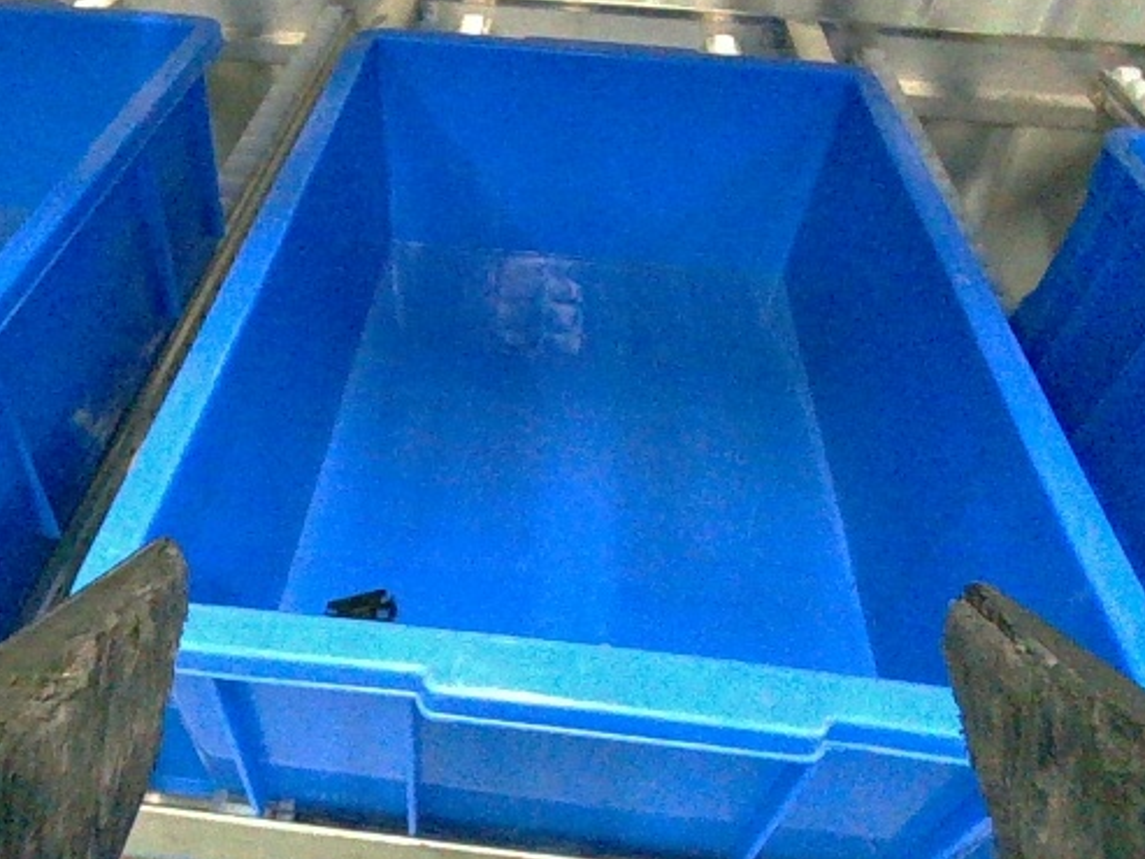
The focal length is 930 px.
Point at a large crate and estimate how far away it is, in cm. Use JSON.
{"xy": [602, 354], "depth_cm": 66.4}
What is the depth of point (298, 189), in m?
0.507
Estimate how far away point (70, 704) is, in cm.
7.6
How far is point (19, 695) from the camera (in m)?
0.073
